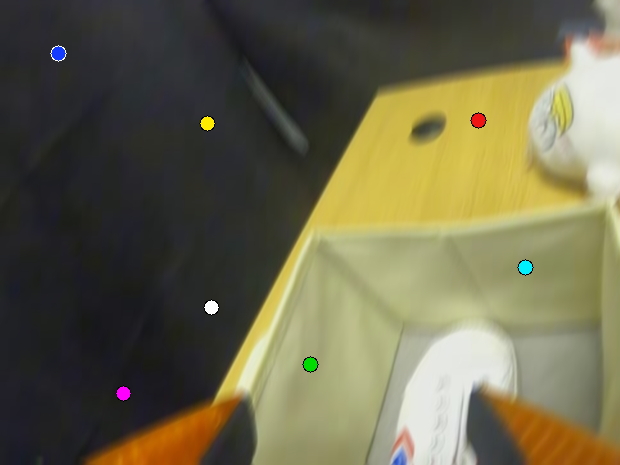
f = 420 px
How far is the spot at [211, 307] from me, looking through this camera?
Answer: 91.0 cm
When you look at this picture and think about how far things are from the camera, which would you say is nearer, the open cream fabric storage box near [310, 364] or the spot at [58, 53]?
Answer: The open cream fabric storage box near [310, 364]
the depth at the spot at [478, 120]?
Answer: 54.7 cm
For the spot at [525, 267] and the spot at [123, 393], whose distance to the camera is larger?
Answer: The spot at [123, 393]
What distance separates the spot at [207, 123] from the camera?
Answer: 85.8 cm
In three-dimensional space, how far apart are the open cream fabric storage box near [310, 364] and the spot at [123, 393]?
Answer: 67.9 cm
